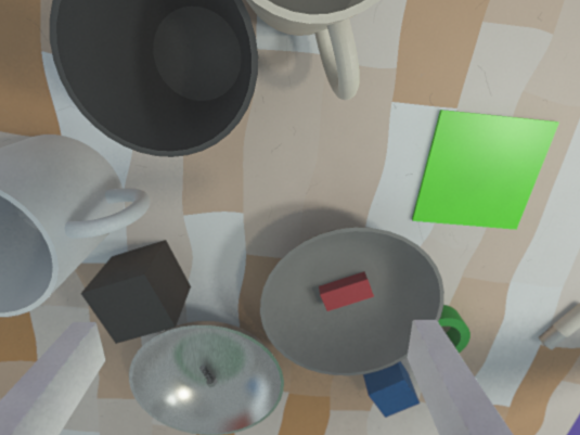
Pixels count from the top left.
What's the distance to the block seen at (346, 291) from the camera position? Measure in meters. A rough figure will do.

Roughly 0.30 m

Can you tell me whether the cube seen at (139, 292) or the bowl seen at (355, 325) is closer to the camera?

The cube

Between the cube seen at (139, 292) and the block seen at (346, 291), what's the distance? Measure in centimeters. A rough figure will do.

Roughly 16 cm

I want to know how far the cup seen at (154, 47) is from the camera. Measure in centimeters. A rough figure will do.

Roughly 23 cm

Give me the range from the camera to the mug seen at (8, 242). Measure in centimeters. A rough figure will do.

Roughly 26 cm

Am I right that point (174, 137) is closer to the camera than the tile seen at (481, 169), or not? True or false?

True

